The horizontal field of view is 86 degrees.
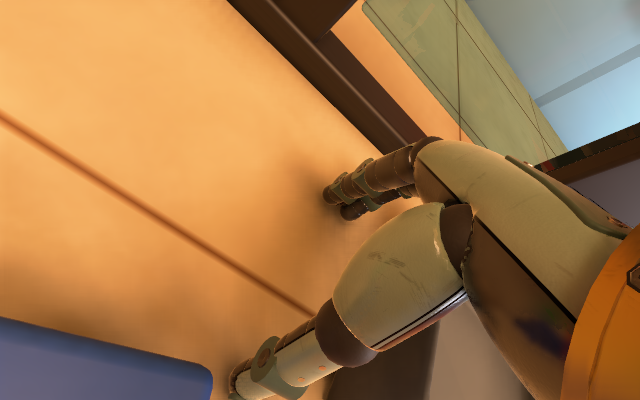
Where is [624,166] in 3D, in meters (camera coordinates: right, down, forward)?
(0.192, -0.021, 0.216)

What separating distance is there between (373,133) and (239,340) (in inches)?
6.52

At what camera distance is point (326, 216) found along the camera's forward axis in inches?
7.34

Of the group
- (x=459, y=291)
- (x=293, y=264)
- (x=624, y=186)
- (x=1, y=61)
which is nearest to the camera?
(x=459, y=291)

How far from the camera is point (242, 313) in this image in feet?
0.437

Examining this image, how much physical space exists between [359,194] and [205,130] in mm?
76

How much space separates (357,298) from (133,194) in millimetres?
90

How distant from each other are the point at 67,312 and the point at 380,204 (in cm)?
13.5

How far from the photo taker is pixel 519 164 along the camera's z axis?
0.082 meters

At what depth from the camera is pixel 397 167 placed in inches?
5.04

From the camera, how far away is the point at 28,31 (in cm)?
12.0

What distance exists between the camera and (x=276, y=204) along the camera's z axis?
0.544ft

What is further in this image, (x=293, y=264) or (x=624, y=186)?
(x=624, y=186)

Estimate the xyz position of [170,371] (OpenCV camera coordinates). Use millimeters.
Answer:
(-29, 33, 66)

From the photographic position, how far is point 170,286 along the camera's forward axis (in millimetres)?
119

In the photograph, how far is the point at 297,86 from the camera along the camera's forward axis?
214mm

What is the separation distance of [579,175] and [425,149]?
18.6cm

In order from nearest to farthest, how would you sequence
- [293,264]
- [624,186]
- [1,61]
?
[1,61]
[293,264]
[624,186]

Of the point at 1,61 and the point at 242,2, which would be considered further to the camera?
the point at 242,2

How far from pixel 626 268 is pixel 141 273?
123 millimetres

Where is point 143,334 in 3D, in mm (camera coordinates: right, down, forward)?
(-56, 43, 108)

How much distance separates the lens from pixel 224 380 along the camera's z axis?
11.9cm
